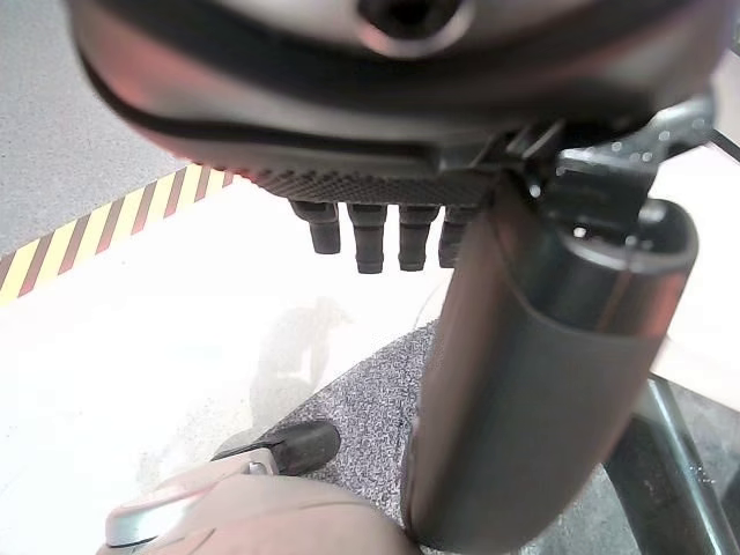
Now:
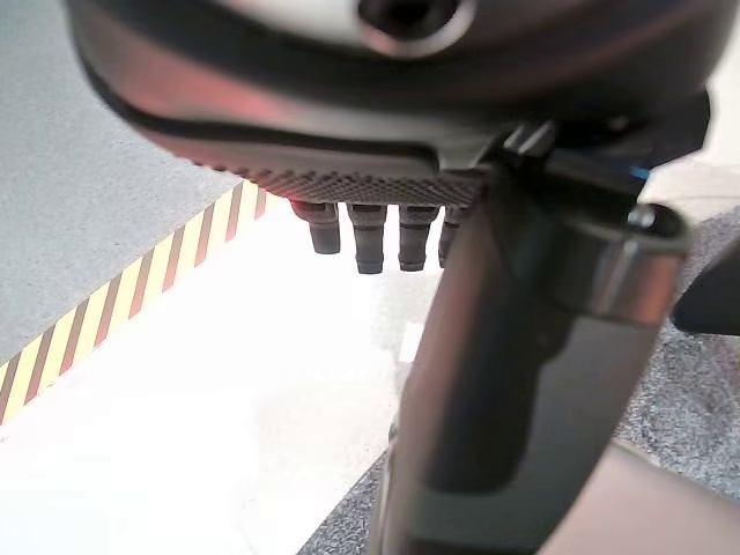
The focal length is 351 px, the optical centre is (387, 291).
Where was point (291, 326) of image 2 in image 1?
[119, 360]
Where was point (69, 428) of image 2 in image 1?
out of view
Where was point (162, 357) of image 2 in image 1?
out of view
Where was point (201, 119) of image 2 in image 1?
on the gripper
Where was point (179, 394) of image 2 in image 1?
out of view
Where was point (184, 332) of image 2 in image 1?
out of view
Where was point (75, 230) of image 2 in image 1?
out of view
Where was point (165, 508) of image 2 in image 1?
out of view
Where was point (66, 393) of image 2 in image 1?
out of view
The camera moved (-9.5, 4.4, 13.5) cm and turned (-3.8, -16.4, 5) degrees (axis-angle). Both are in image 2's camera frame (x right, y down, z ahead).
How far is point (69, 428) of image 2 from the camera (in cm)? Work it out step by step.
Same point in image 1: out of view, so can't triangulate
Depth ≈ 47.8 cm
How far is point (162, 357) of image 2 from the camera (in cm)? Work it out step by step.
Same point in image 1: out of view, so can't triangulate
Depth ≈ 50.6 cm
